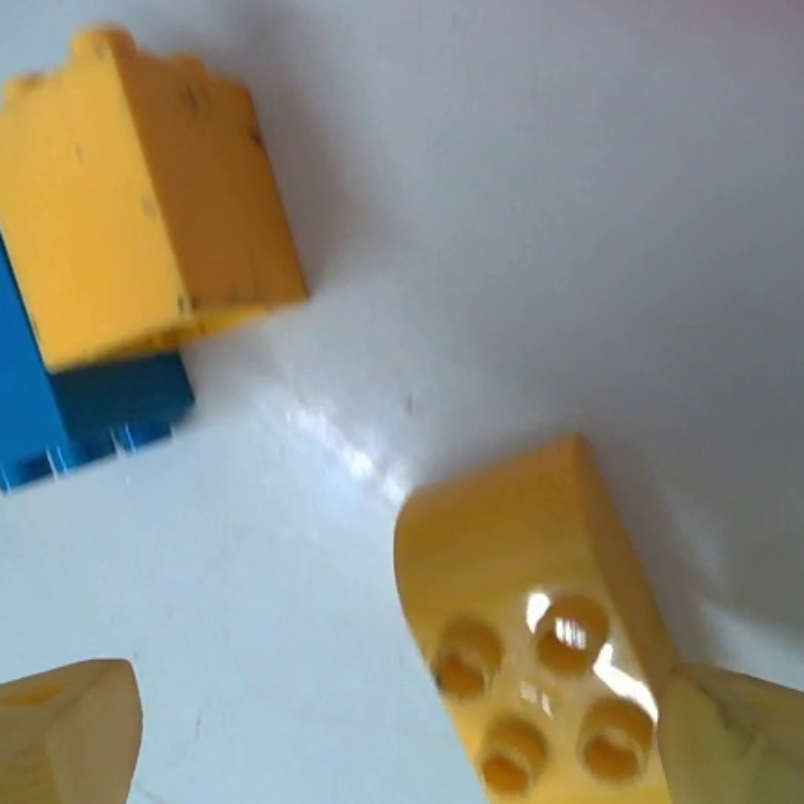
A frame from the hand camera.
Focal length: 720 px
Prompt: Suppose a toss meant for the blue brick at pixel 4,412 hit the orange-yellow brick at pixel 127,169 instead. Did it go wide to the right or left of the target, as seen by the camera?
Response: right

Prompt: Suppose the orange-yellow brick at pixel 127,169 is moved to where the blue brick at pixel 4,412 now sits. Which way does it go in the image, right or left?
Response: left

